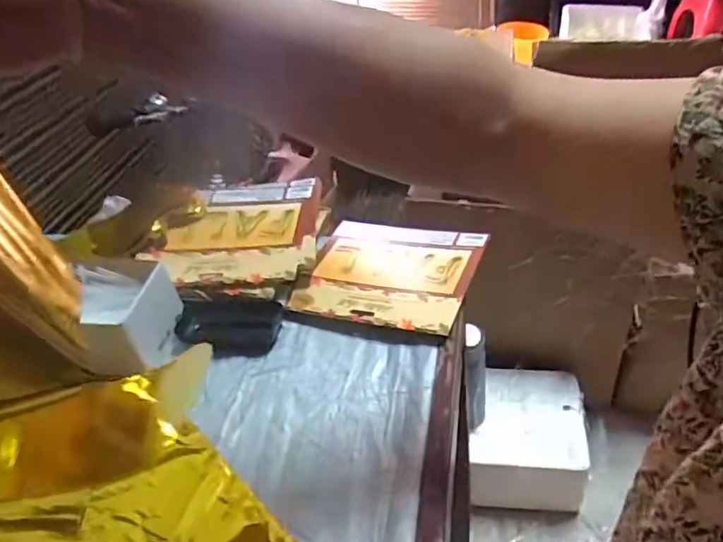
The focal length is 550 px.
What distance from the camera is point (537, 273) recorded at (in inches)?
41.89

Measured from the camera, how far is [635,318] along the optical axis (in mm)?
1054

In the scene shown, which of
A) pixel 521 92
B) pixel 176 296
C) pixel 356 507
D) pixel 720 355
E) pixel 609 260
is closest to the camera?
pixel 720 355

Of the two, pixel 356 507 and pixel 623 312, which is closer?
pixel 356 507

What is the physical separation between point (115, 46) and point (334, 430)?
341mm

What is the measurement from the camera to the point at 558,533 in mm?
1072

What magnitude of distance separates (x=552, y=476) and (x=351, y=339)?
0.673m

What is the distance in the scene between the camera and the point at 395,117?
0.317 meters

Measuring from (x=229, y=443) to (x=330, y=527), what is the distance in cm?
12.4

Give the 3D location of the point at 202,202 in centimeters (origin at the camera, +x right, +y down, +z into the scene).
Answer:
(-19.5, -8.5, 69.8)

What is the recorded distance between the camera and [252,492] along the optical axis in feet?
1.482

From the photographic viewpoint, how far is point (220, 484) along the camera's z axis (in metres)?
0.461

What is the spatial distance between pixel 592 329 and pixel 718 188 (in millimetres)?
932

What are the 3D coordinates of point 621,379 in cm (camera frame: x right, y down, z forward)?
(55.4, 23.1, 113.4)

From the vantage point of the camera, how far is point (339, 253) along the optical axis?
65.7 cm

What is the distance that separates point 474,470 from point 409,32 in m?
0.919

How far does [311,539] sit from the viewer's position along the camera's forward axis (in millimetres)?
418

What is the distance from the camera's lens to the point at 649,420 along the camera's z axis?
46.31 inches

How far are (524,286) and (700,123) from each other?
0.874 m

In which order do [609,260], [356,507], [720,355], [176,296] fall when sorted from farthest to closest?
[609,260]
[176,296]
[356,507]
[720,355]

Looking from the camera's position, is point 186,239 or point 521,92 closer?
point 521,92

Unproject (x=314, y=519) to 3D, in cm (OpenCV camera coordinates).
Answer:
(-3.6, 19.3, 43.0)

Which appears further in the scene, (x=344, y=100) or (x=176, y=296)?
(x=176, y=296)
